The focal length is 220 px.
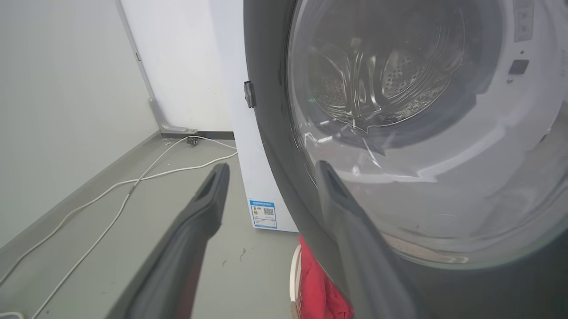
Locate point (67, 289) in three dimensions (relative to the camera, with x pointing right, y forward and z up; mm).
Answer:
(-594, 561, -378)

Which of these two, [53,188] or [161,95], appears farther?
[161,95]

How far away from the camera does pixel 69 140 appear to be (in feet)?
2.494

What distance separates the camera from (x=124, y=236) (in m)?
0.703

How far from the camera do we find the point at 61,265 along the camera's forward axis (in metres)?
0.622

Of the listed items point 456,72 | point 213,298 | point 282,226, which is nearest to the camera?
point 456,72

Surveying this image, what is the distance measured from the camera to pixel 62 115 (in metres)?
0.732

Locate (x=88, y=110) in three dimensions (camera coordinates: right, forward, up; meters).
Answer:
(-0.754, 0.818, 0.164)

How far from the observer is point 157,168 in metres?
1.030

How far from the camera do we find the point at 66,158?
29.79 inches

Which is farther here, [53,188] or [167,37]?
[167,37]

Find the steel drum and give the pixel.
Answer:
[390, 84]

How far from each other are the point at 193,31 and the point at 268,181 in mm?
788

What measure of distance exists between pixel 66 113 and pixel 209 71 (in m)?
0.562

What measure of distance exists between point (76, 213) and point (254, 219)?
73.8 cm

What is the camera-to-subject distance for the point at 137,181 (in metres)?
0.950

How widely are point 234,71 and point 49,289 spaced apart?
2.599ft

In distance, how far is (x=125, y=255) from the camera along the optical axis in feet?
2.112
